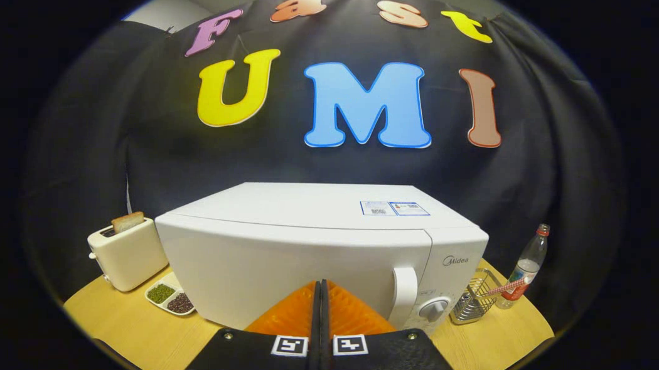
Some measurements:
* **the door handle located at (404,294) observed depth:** 14.4 centimetres
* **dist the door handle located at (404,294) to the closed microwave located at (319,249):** 8.8 centimetres
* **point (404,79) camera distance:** 48.6 centimetres
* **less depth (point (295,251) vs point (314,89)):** point (295,251)
